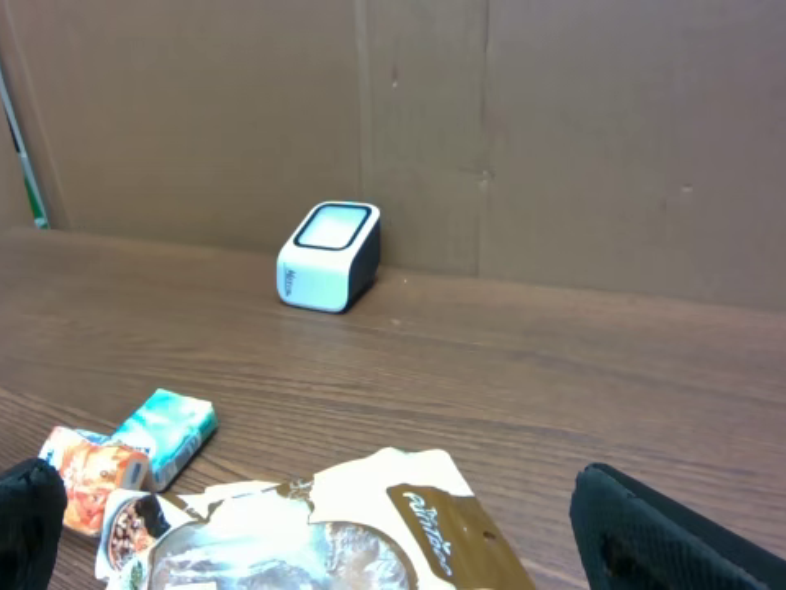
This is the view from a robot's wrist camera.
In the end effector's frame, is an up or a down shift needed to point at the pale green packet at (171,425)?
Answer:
Down
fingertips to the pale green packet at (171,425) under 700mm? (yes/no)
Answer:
Yes
